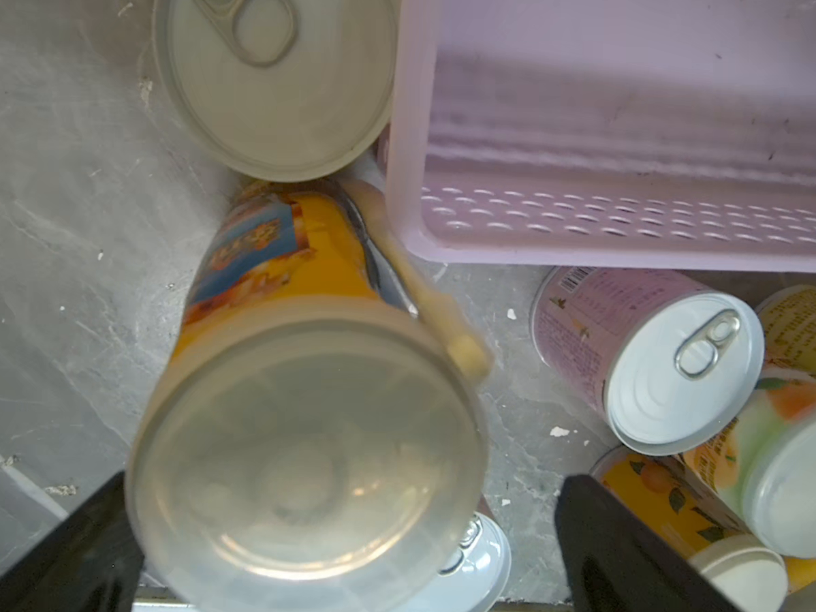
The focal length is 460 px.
| gripper lateral delta to the lavender perforated plastic basket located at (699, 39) | 17.0 cm to the right. |
| wrist cam up-down from the tool axis to the lavender perforated plastic basket | 7.0 cm up. |
| fingers to the lavender perforated plastic basket forward along the tool axis | 17.4 cm. |
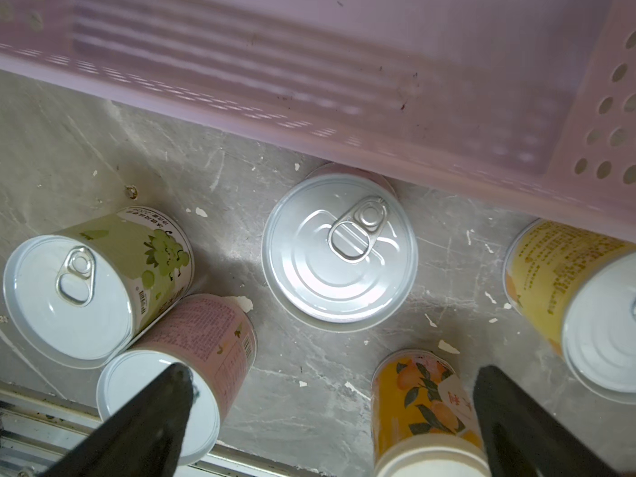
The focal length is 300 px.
| gripper lateral delta to the shorter peach-labelled can located at (427, 440) | 5.2 cm to the right. |
| wrist cam up-down from the tool axis to the shorter peach-labelled can located at (427, 440) | 8.4 cm down. |
| fingers to the shorter peach-labelled can located at (427, 440) forward along the tool axis | 2.9 cm. |
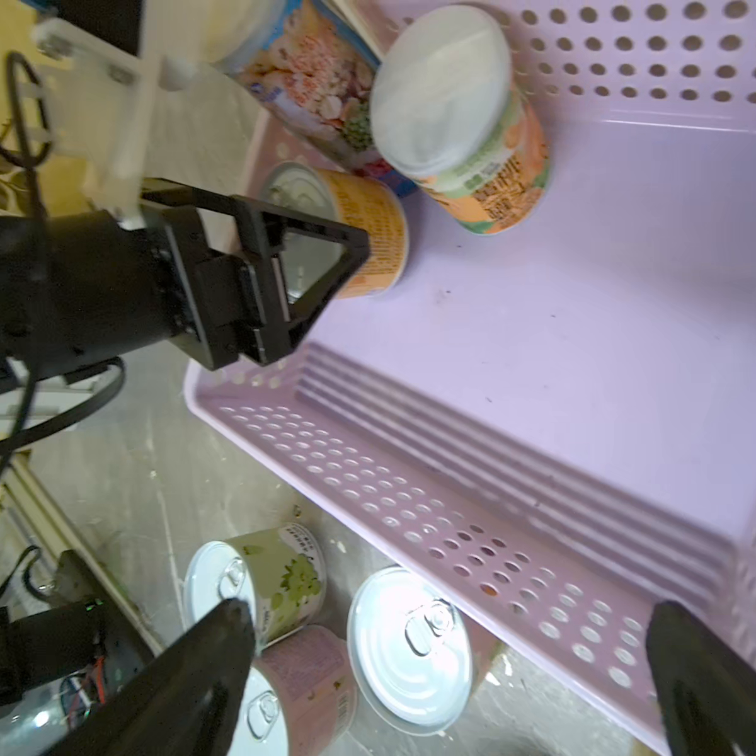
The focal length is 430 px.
| gripper lateral delta to the pink can located at (300, 688) | 9.2 cm to the left. |
| wrist cam up-down from the tool axis to the pink can located at (300, 688) | 20.3 cm down. |
| fingers to the pink can located at (300, 688) forward along the tool axis | 10.0 cm. |
